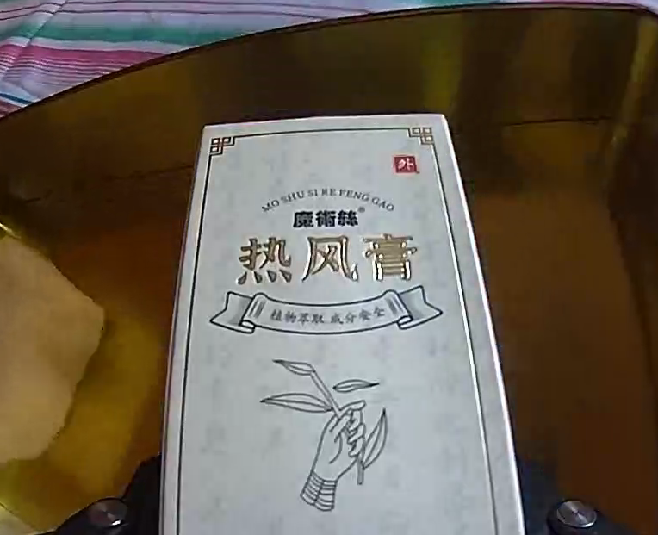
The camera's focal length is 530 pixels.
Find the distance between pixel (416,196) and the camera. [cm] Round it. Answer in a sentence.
Measured from the camera, pixel (416,196) is 10 centimetres away.

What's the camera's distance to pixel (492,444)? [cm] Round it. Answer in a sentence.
Looking through the camera, pixel (492,444) is about 7 centimetres away.

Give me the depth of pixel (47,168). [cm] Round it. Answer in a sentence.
Pixel (47,168) sits 19 centimetres from the camera.

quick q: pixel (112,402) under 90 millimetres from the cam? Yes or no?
no

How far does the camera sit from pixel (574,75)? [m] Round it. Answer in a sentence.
Pixel (574,75) appears at a camera distance of 0.14 metres.

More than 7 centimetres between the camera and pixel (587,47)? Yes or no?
yes

